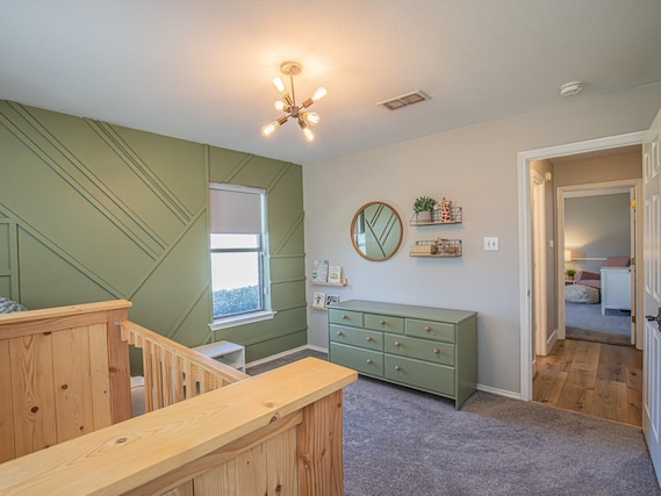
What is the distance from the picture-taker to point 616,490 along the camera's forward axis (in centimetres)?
200

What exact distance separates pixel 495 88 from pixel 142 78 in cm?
234

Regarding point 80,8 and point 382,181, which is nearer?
point 80,8

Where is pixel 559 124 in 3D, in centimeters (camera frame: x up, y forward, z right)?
(97, 287, 179)

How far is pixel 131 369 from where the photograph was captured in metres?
2.95

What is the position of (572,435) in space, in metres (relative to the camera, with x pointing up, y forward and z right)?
(-1.30, 2.54, 1.67)

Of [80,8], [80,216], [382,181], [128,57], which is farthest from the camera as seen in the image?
[382,181]

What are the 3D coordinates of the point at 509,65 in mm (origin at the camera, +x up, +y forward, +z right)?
(1104, 2192, 1078)

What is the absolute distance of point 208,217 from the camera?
11.8ft

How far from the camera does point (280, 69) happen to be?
2100mm

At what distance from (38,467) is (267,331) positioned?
3.60 metres

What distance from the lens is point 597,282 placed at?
782cm

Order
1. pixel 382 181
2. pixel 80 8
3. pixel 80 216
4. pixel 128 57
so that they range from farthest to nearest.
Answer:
pixel 382 181, pixel 80 216, pixel 128 57, pixel 80 8

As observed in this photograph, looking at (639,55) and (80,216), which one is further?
(80,216)

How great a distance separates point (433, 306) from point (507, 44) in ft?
7.57

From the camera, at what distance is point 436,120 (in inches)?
122

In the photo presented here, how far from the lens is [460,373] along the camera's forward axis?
117 inches

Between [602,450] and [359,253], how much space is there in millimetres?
2569

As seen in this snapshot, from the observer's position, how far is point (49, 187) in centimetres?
257

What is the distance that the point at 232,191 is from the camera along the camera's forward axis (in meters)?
3.87

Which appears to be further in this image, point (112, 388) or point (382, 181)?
point (382, 181)

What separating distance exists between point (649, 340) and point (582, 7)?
1.92m

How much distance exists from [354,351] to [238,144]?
2.41m
